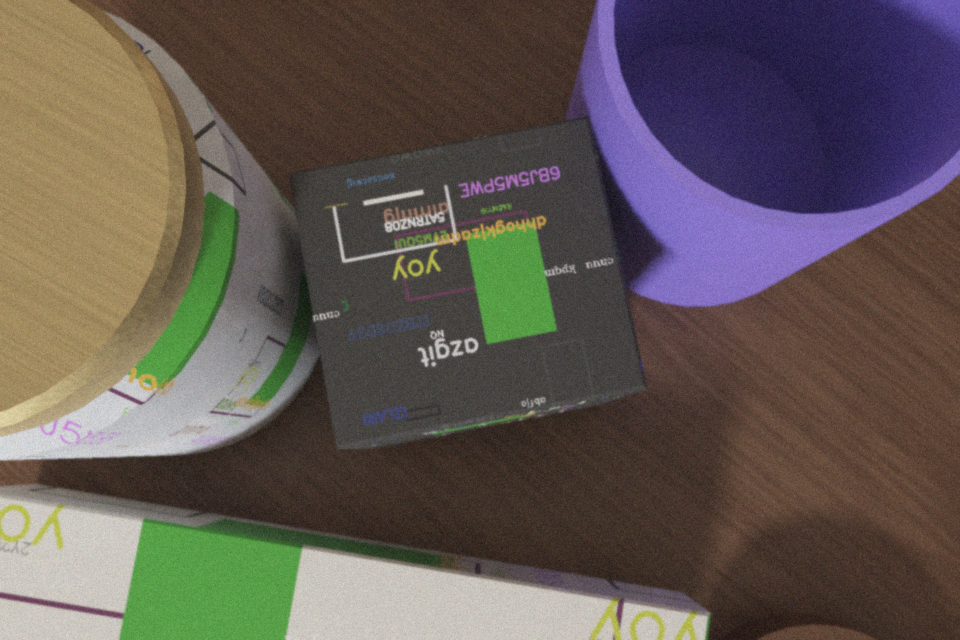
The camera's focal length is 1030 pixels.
[INFO] the box at pixel (465, 285) compared to the point at (607, 441), nearer: box at pixel (465, 285)
[INFO] the point at (706, 435) z distance from camera (m): 0.292
[INFO] the point at (534, 612) range from camera (m): 0.249
[INFO] estimated depth of the point at (545, 172) (m): 0.217
